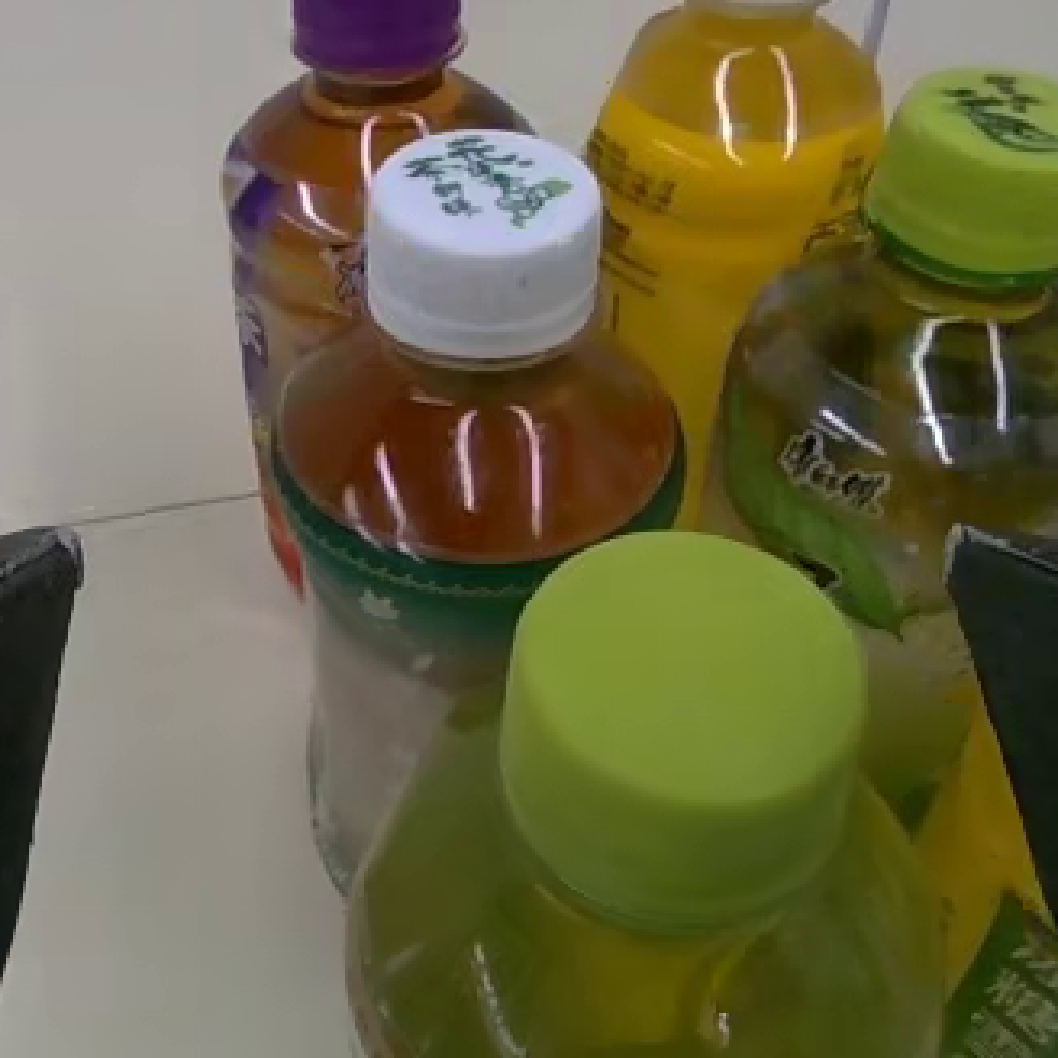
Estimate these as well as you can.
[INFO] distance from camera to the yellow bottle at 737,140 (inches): 9.0
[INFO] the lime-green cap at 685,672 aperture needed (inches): 1.1
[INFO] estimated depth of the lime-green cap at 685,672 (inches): 4.2
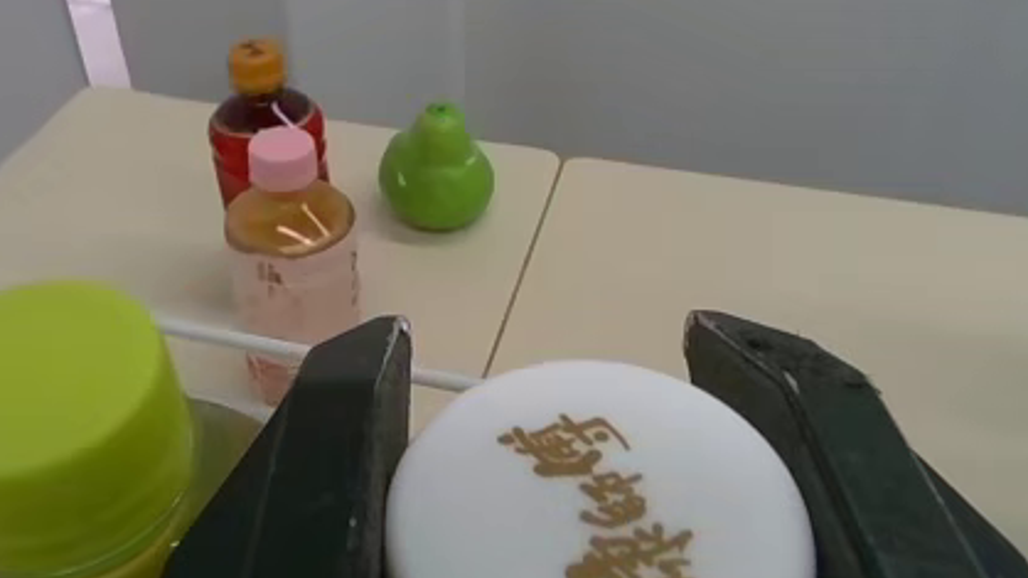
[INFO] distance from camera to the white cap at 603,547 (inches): 2.7
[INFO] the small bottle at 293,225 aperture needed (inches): 2.2
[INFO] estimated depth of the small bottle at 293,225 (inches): 17.0
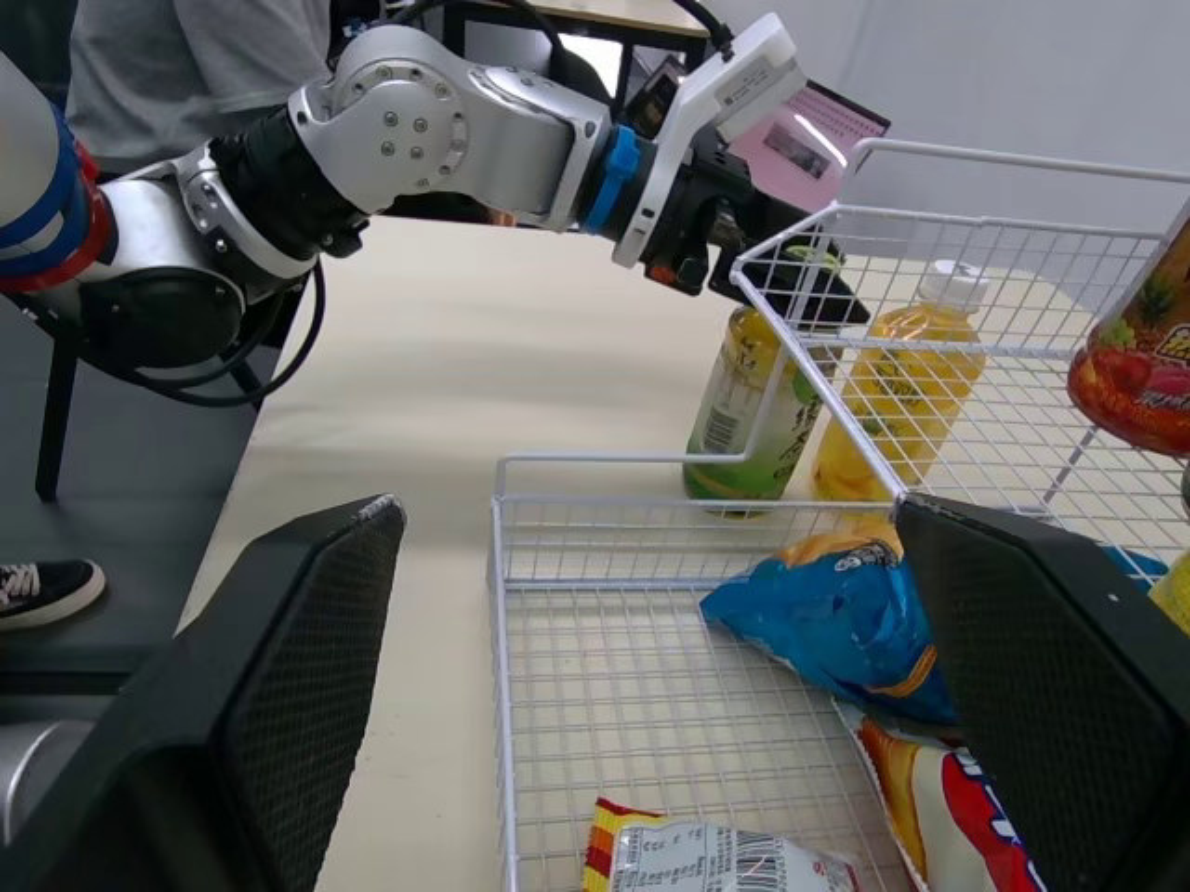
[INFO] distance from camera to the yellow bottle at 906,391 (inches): 15.6
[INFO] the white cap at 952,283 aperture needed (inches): 1.2
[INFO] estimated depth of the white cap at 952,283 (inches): 14.6
